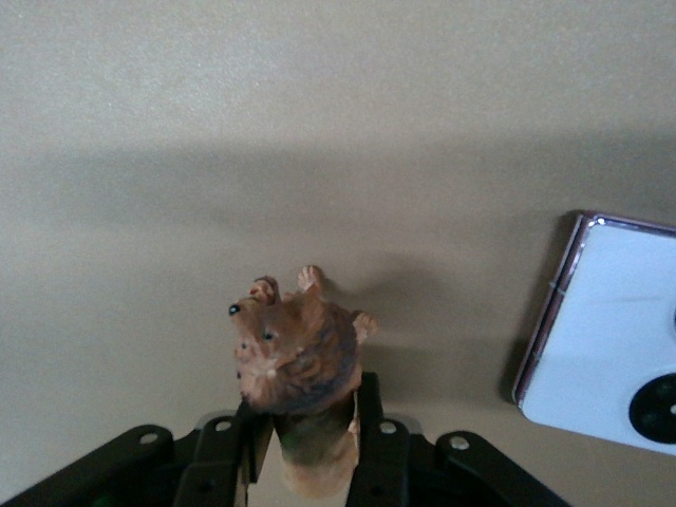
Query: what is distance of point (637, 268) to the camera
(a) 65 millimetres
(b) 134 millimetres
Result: b
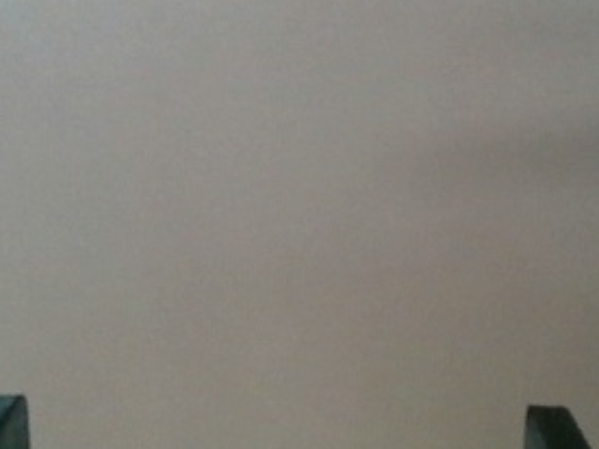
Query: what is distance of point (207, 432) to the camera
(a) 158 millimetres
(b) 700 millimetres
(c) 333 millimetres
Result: b
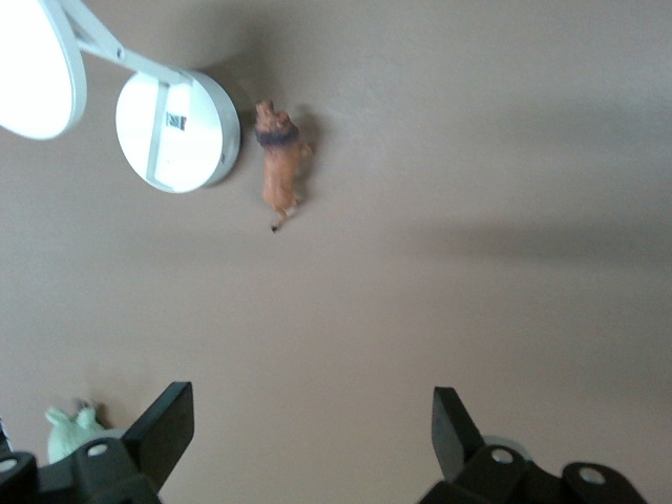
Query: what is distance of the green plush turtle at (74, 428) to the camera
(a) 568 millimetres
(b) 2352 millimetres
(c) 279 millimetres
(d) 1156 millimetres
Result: a
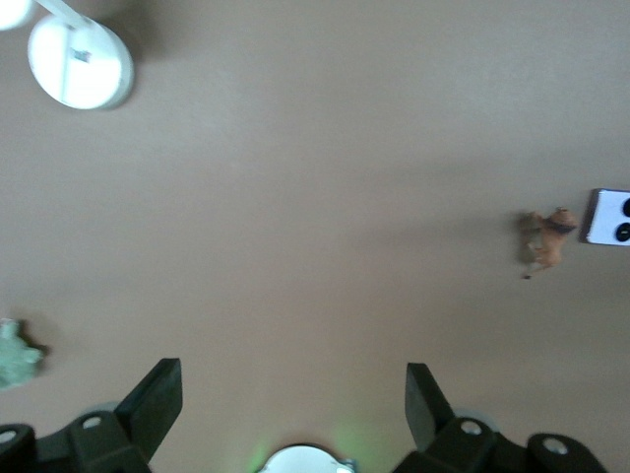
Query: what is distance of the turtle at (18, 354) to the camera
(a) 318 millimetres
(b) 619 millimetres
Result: b
